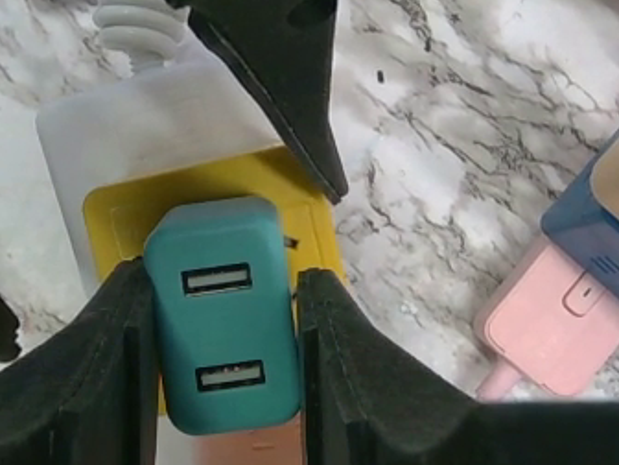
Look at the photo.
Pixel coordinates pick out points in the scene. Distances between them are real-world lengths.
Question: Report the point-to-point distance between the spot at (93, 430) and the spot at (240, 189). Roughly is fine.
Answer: 10 centimetres

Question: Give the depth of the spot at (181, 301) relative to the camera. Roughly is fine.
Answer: 13 centimetres

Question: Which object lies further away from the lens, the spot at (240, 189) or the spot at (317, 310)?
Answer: the spot at (240, 189)

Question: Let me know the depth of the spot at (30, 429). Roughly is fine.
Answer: 7 centimetres

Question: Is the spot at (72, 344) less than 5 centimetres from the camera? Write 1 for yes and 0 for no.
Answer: 0

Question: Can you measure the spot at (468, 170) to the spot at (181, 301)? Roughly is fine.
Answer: 21 centimetres

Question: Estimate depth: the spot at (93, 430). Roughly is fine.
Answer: 9 centimetres

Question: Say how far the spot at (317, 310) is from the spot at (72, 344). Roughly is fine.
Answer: 4 centimetres

